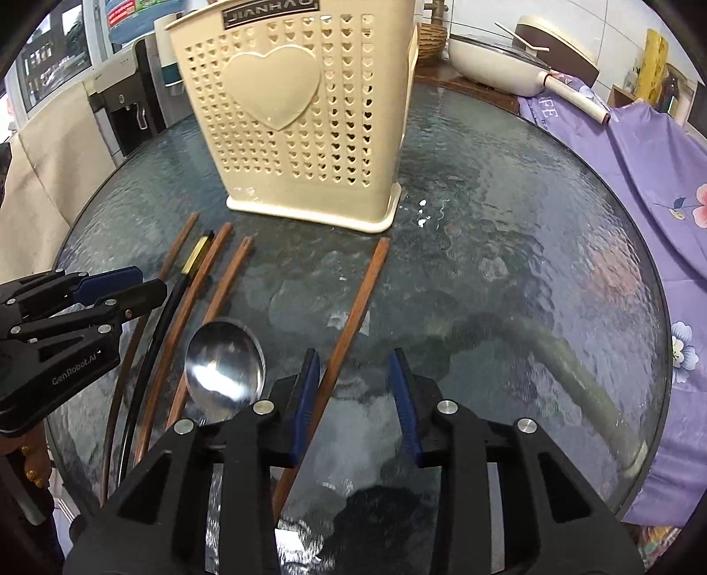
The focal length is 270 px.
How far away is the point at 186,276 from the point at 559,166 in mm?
435

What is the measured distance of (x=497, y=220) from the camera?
0.629ft

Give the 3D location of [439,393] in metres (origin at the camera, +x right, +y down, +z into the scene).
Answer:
(0.029, 0.037, 0.084)

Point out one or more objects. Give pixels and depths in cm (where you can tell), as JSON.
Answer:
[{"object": "purple flowered cloth", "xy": [641, 186]}, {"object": "white pan", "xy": [499, 58]}, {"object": "cream utensil holder", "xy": [301, 124], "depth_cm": 12.5}, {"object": "metal spoon", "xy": [226, 358], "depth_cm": 10.9}]

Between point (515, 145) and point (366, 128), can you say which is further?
point (515, 145)

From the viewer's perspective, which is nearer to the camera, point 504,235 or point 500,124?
point 504,235

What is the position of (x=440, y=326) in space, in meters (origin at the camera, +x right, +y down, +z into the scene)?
(0.048, 0.022, 0.142)

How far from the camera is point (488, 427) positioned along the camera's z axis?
0.209 feet

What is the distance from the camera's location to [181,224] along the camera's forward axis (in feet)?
0.633

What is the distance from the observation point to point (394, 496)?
9.4 centimetres

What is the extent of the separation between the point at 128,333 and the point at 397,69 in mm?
219

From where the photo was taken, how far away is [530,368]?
0.125 meters

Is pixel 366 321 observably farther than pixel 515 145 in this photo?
No

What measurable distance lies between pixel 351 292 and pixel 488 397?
9.5cm

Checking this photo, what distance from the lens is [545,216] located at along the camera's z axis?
19.9 cm

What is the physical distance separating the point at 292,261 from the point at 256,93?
10.4cm

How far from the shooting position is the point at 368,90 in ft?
0.332

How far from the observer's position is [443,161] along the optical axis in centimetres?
24.0
